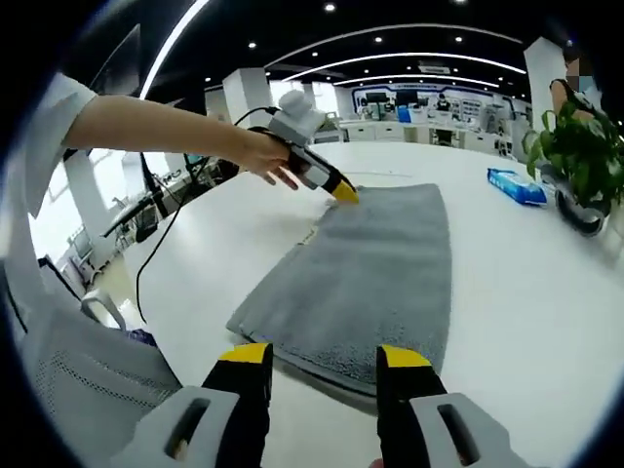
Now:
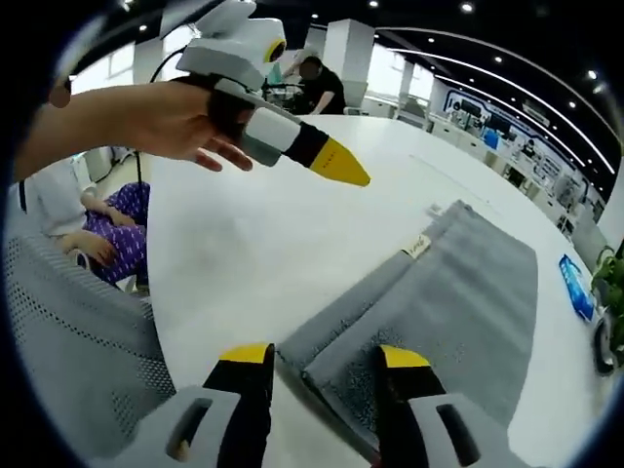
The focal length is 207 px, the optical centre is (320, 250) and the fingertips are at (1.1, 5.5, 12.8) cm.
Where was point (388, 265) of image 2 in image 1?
[285, 256]
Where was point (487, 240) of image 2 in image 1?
[376, 200]
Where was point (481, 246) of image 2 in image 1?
[366, 208]
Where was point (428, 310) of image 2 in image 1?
[319, 268]
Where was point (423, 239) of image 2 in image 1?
[314, 229]
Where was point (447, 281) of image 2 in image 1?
[331, 246]
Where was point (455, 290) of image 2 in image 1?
[342, 247]
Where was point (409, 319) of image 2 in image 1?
[304, 278]
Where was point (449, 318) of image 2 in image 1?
[340, 266]
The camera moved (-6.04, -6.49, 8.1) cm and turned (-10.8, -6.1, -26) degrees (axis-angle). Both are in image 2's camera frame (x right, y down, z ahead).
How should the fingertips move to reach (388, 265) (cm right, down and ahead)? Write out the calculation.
In image 1: (285, 256)
Lens distortion: small
With the camera's turn undone = (285, 256) rotated by (10.8, 6.1, 26) degrees = (316, 207)
Parallax in x = 316 - 388 = -72 px
Pixels from centre = 316 - 320 = -4 px
Depth = (focal length * move right - pixels from centre * move ahead) / parallax = (207 * (-6.04) - (-4) * 8.1) / (-72) = (-1250.28 - (-32.4)) / (-72) = -1217.88 / (-72) = 16.9 cm
Right of the camera: about 5.8 cm
Down from the camera: about 1.3 cm
Offset = (right, down, depth) - fingertips = (5.8, 1.3, 16.9) - (1.1, 5.5, 12.8) = (4.7, -4.2, 4.1) cm
If I closed now, would that point be between the fingertips? no
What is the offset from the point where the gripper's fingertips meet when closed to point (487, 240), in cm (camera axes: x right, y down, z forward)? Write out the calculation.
In image 1: (376, 200)
Lens distortion: too large to triangulate
Estimated depth: about 21.3 cm
Right of the camera: about 22.7 cm
Down from the camera: about -1.4 cm
Offset = (right, down, depth) - fingertips = (22.7, -1.4, 21.3) - (1.1, 5.5, 12.8) = (21.6, -6.9, 8.5) cm
If I closed now, would that point be between the fingertips? no
